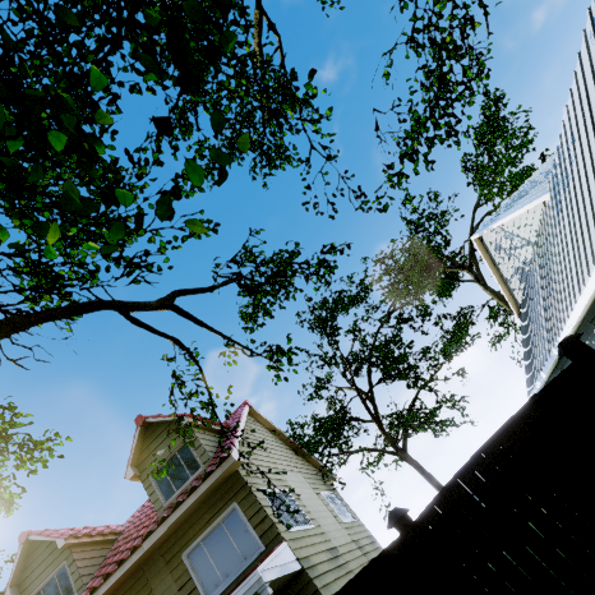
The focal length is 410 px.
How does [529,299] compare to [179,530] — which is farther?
[529,299]

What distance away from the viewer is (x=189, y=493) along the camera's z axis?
35.6 feet

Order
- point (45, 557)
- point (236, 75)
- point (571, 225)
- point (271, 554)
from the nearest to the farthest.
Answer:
point (271, 554) < point (236, 75) < point (571, 225) < point (45, 557)

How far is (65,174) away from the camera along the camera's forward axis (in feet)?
21.8

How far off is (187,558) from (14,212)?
29.6 ft

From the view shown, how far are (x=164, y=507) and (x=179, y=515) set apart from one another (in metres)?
1.04

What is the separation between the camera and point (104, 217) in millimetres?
7295

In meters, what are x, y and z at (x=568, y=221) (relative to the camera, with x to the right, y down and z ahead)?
(7.34, -2.01, 11.10)

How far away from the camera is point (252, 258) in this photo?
10724mm

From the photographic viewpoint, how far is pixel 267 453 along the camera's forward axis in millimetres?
13668

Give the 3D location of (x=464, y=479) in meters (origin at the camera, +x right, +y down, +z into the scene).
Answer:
(1.89, 2.07, 4.43)

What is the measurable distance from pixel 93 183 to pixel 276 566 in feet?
26.9

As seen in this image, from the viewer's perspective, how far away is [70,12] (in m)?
2.90

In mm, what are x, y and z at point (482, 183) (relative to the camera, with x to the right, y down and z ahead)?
(11931, -7244, 26805)

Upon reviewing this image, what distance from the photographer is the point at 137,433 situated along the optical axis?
12051 mm

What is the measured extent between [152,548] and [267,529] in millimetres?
3246

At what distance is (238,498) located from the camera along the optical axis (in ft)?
33.8

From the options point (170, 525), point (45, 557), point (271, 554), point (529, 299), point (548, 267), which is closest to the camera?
point (271, 554)

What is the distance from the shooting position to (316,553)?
1015cm

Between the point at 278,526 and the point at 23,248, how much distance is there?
9.46 m

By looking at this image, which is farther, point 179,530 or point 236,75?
point 179,530

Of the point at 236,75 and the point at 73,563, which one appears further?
the point at 73,563

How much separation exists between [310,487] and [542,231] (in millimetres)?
12546
